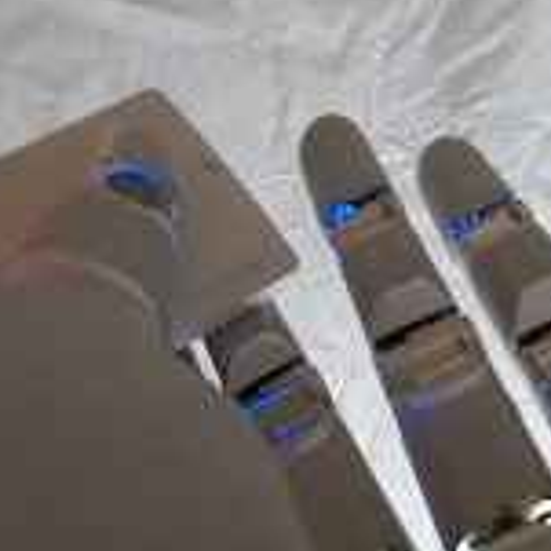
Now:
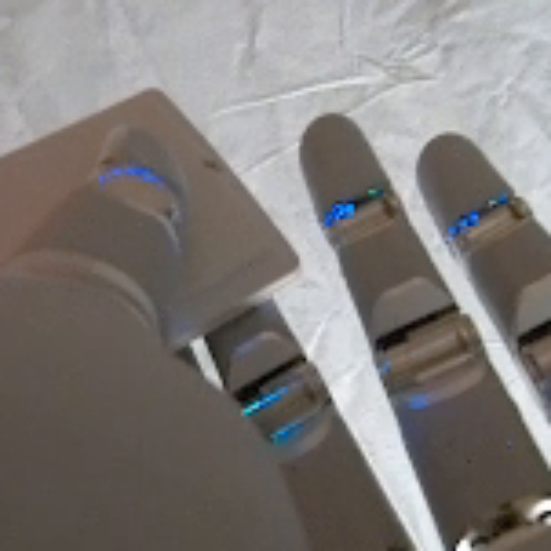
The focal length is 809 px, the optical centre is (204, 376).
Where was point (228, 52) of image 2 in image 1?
[259, 131]
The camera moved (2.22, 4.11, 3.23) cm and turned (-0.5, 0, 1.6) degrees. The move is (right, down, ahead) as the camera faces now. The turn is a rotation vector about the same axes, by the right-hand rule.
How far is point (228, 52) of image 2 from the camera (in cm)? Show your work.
Same point in image 1: (259, 131)
Lens distortion: small, but non-square pixels can throw off triangulation
Depth ≈ 66.5 cm
